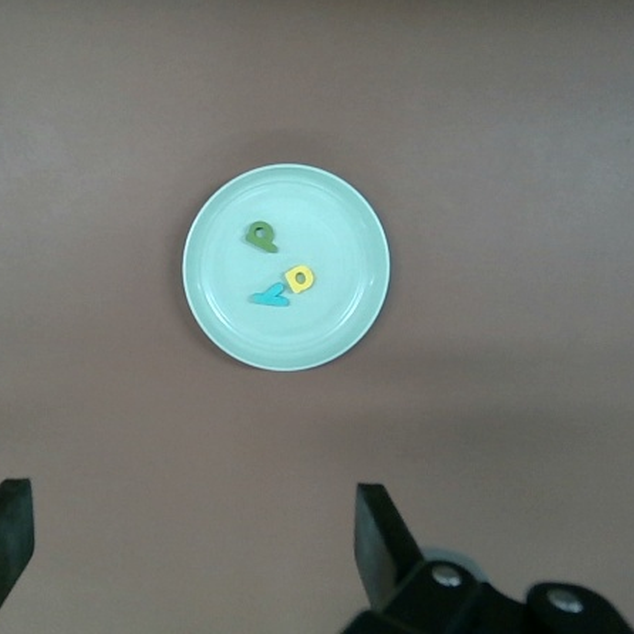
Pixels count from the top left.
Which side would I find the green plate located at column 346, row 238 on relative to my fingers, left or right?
right
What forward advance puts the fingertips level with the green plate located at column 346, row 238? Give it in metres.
0.389 m
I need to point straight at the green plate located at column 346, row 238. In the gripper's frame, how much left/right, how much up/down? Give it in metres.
right: 0.124 m / up: 0.071 m
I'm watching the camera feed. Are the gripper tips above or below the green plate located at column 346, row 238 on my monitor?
below
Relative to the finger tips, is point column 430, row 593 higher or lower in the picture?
lower
